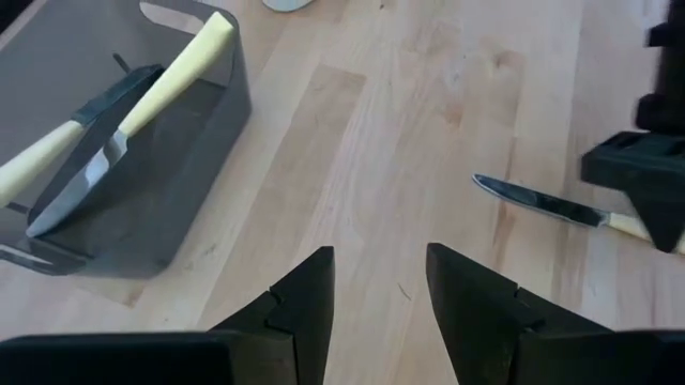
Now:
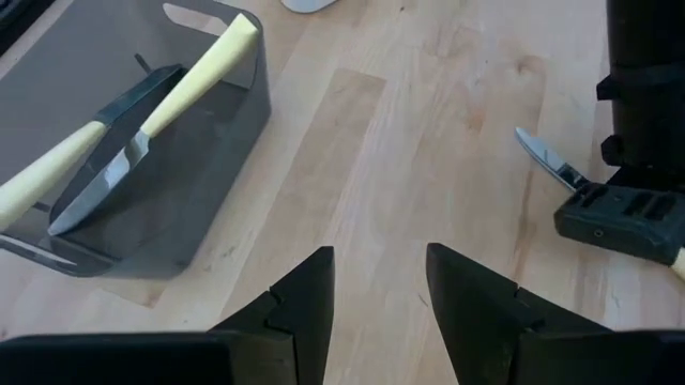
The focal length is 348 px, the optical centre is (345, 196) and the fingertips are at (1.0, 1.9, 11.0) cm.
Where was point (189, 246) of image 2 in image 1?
[171, 244]
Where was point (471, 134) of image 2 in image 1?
[451, 128]
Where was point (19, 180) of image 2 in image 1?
out of view
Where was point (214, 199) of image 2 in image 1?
[194, 197]
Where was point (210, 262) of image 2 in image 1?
[191, 260]
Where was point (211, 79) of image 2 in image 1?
[189, 77]
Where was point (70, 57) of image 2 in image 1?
[44, 56]
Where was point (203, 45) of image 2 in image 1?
[182, 44]
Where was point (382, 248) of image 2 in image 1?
[364, 243]
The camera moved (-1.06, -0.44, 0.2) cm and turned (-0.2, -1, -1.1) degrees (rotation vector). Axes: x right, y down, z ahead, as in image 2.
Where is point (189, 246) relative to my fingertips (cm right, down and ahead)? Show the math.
Same point in image 1: (171, 244)
Lens distortion: small, but there's too little parallax to triangulate reliably
Depth by eye ≈ 24.7 cm
Right of the camera = (x − centre x) × depth ÷ focal length = (189 − 345) × 24.7 ÷ 348 = -11.1 cm
Down from the camera = (y − centre y) × depth ÷ focal length = (246 − 196) × 24.7 ÷ 348 = 3.5 cm
From the fingertips = (right, down, depth) − fingertips = (-11.1, 3.5, 24.7) − (1.0, 1.9, 11.0) = (-12.1, 1.6, 13.7) cm
Between the fingers? no
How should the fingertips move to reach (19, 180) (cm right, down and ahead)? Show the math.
Same point in image 1: out of view, so can't triangulate
Depth by eye ≈ 19.4 cm
Right of the camera ≈ -18.4 cm
Down from the camera ≈ -0.9 cm
From the fingertips = (right, down, depth) − fingertips = (-18.4, -0.9, 19.4) − (1.0, 1.9, 11.0) = (-19.4, -2.8, 8.4) cm
Between the fingers? no
